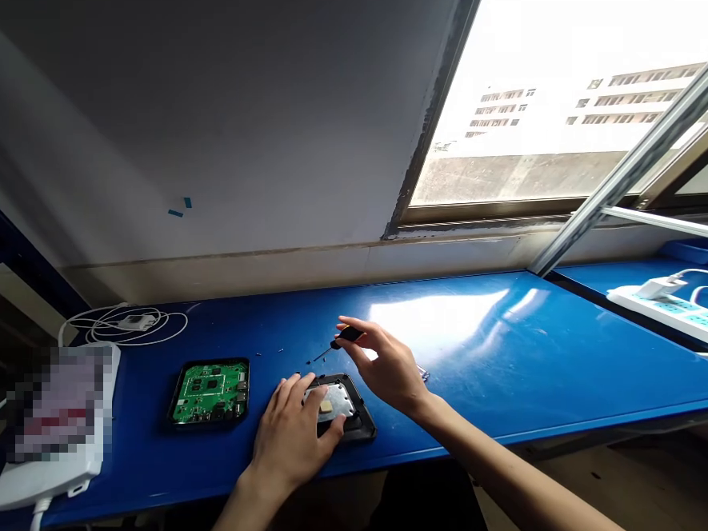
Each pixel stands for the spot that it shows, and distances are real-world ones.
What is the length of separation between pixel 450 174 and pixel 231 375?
2532 millimetres

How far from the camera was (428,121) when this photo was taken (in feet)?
1.578

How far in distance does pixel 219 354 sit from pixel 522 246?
85.1 cm

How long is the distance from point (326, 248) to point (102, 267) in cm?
50.3

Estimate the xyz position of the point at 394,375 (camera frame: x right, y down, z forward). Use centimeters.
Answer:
(4.0, 16.0, 30.6)

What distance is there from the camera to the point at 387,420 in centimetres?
37.6

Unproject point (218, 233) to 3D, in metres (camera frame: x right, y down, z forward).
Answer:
(-0.275, -0.089, 0.465)

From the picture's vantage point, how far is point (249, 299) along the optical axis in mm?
574

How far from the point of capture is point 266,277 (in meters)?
0.572

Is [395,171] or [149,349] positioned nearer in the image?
[149,349]

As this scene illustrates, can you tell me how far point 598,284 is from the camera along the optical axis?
845 mm

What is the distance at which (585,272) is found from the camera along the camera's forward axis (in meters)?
0.896

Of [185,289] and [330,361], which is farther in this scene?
[185,289]

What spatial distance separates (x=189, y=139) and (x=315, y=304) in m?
0.495

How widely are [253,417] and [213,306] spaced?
301 mm

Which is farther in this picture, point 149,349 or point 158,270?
point 158,270

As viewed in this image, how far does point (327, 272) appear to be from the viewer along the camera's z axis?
0.632 meters

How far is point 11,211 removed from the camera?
0.981ft

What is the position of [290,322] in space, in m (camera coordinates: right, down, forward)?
(-0.134, 0.159, 0.519)

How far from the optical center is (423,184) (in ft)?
7.727

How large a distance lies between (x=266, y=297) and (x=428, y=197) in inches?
91.83
